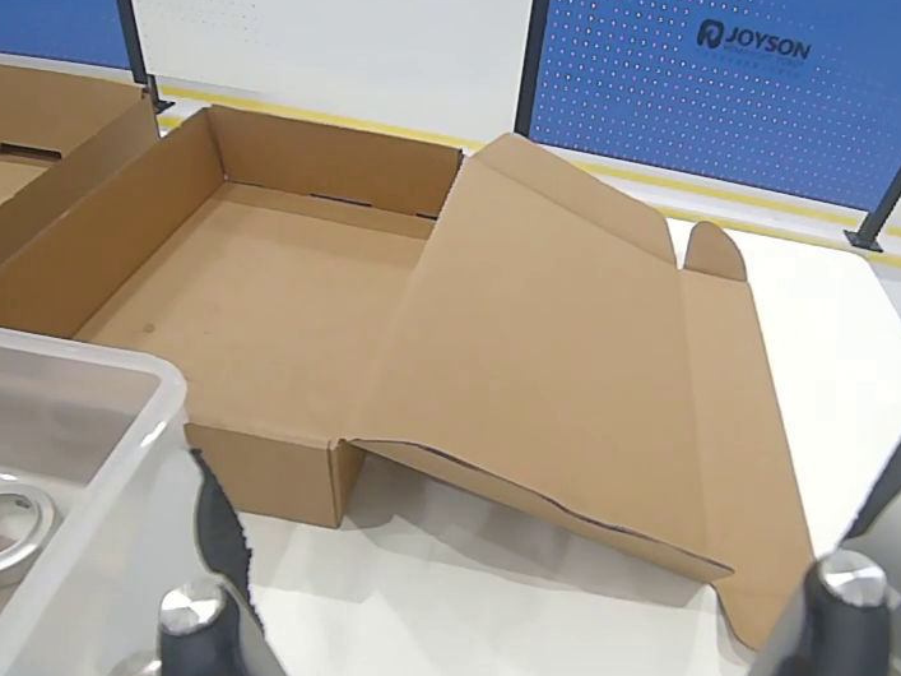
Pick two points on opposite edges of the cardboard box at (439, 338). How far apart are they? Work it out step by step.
True size ≈ 48.0 cm
Edge pixels: (40, 233), (783, 430)
Size in the image = √((783 - 40)² + (430 - 233)²) = 769 px
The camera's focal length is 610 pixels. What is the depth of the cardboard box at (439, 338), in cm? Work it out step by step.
Distance = focal length × true size / size in the image = 610 × 48.0 / 769 = 38.1 cm
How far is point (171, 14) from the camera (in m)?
2.17
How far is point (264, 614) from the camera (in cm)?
27.9
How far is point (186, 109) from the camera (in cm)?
236.6
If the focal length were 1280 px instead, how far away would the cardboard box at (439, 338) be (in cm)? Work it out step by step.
Distance = focal length × true size / size in the image = 1280 × 48.0 / 769 = 79.9 cm
